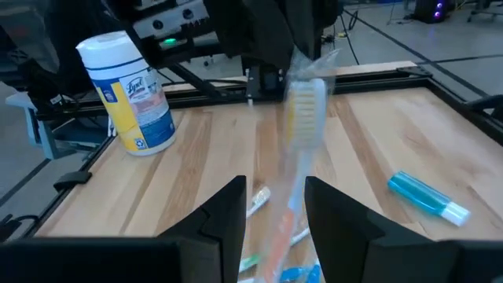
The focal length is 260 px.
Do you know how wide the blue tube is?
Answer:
3.1 cm.
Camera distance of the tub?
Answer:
42.7 cm.
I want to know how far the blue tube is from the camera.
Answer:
32.2 cm.
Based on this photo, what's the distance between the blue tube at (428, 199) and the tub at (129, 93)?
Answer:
46.9 cm.
